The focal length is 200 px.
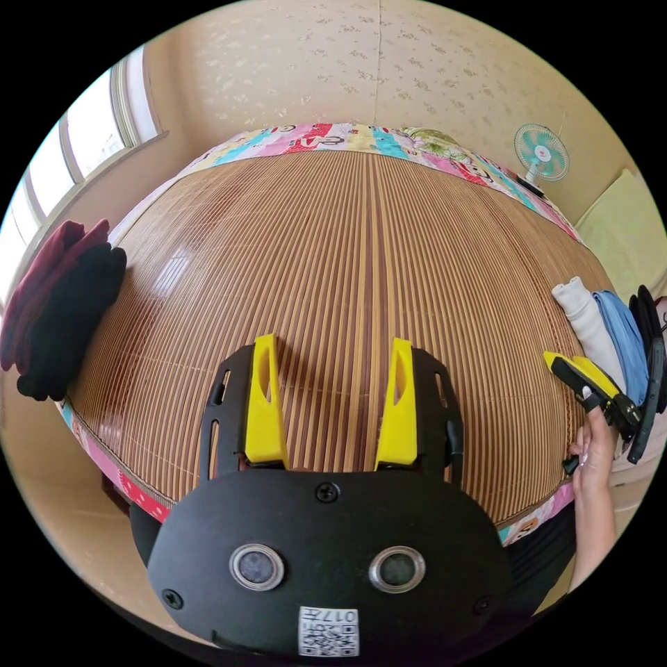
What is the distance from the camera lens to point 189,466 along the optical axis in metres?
0.12

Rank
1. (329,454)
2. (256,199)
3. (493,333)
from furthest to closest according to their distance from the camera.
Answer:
(256,199), (493,333), (329,454)

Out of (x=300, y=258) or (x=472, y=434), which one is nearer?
(x=472, y=434)

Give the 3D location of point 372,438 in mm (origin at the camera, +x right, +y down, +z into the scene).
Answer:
(29, 81, 147)

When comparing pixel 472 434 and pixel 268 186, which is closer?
pixel 472 434

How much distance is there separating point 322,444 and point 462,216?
478 millimetres

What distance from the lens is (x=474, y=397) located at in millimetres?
162

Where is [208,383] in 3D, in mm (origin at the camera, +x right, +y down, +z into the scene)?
(-124, 44, 162)

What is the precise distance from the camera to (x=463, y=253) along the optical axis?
0.26 metres

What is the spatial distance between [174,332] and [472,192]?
76.3 centimetres

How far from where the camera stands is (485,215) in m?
0.33

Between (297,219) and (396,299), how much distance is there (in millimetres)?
206

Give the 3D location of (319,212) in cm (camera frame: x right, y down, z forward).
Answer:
(-2.8, -20.6, 28.3)

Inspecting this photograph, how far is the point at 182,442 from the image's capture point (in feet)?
0.44

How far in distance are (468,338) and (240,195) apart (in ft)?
1.66

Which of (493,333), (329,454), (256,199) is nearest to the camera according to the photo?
(329,454)

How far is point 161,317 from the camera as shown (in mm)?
197

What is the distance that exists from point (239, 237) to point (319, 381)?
253 millimetres

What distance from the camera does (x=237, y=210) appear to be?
30.1 cm

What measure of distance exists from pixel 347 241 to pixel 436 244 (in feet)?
0.46

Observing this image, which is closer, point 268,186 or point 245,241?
point 245,241

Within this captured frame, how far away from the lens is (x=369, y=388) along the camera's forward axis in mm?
166

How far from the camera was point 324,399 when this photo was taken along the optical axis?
16.2 centimetres
